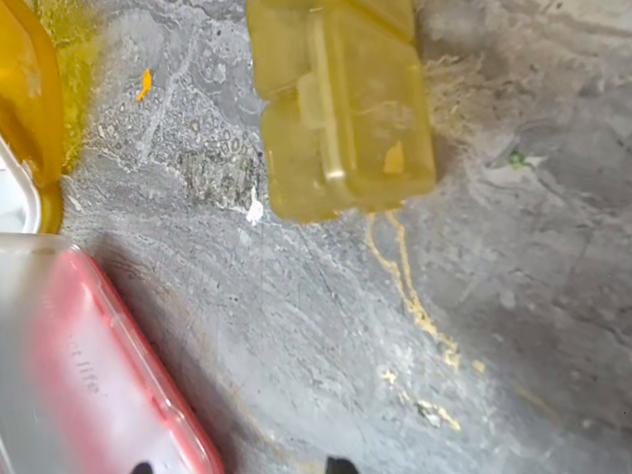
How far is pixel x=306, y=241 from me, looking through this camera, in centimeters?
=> About 15.8cm.
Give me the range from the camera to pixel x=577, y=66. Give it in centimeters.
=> It's 11.5cm away.
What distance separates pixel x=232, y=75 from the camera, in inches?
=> 6.6in or so.
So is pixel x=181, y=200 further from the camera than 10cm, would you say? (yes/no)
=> yes
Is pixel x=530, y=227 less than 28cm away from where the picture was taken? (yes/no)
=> yes
